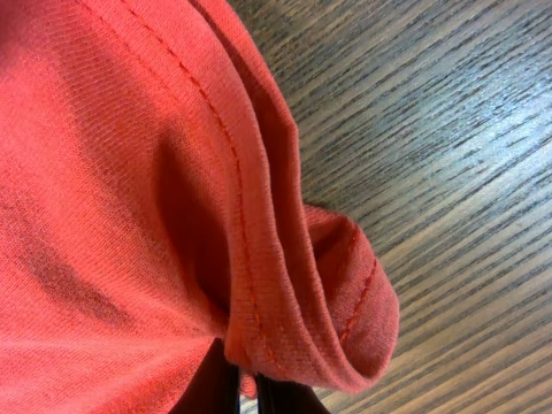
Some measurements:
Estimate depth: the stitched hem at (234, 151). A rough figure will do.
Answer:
8 cm
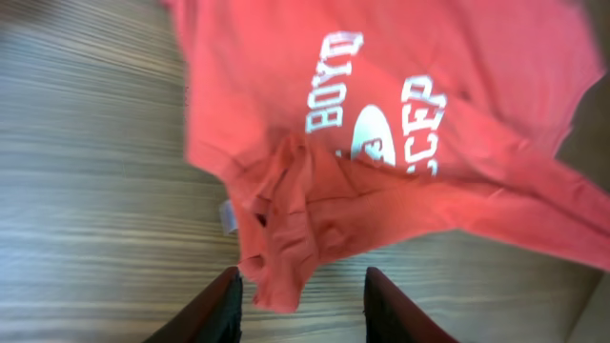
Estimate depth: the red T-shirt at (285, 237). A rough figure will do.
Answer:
28 cm
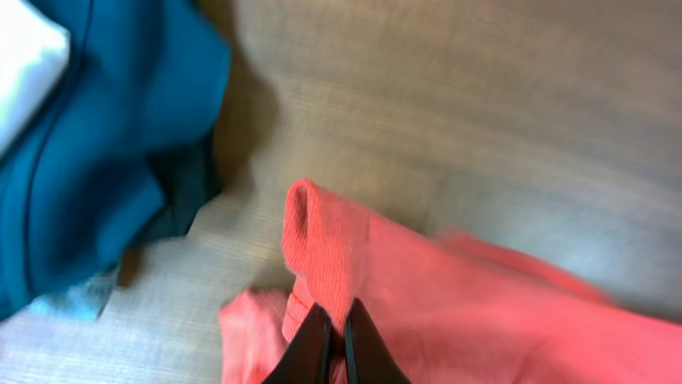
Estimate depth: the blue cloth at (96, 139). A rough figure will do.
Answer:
14 cm
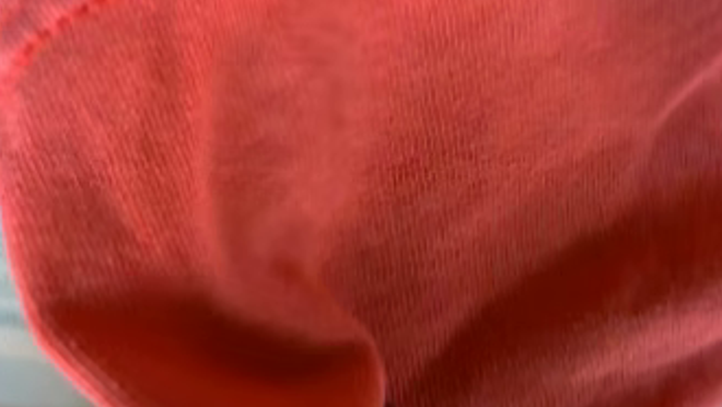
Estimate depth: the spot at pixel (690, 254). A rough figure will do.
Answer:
21 cm
